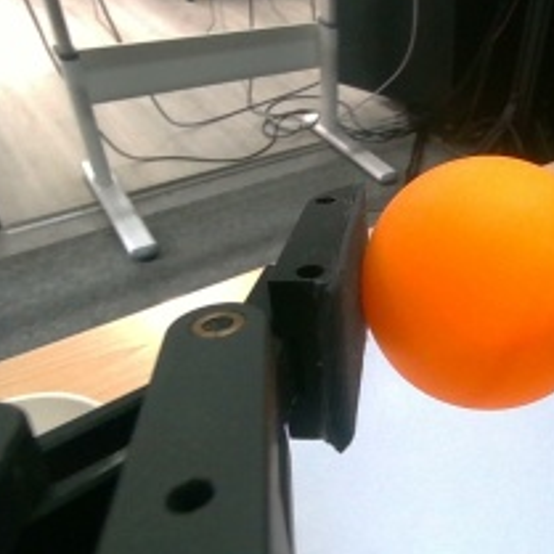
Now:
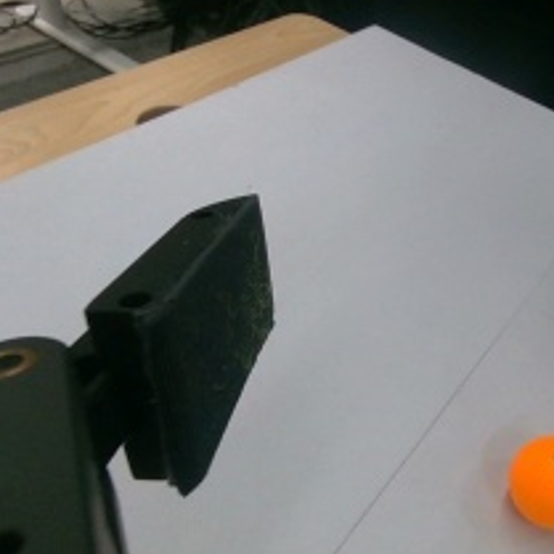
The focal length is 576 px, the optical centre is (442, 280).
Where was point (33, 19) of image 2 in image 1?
[314, 125]
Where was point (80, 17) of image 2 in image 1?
[347, 124]
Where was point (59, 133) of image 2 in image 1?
hidden
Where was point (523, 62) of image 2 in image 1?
out of view
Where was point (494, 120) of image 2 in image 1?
out of view
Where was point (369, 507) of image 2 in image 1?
out of view
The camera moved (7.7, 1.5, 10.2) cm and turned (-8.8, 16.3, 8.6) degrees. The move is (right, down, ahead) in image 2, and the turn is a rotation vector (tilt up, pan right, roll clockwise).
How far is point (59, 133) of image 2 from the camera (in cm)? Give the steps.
In image 1: hidden, so can't triangulate
Depth ≈ 42.2 cm
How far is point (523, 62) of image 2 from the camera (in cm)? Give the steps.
In image 1: out of view, so can't triangulate
Depth ≈ 132.5 cm
